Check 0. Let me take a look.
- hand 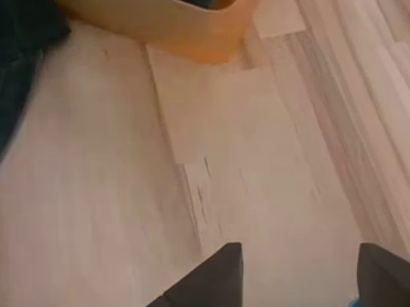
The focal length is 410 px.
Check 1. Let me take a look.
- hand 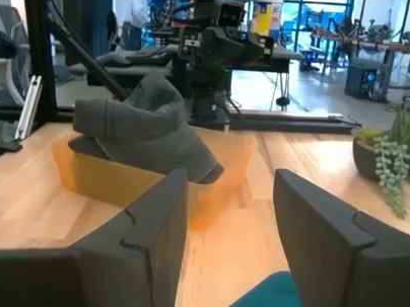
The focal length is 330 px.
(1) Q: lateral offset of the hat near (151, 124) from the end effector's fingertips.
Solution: Left: 7.7 cm
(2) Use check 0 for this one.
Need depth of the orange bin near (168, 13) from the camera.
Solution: 29.4 cm
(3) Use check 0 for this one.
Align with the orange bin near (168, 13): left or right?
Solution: Left
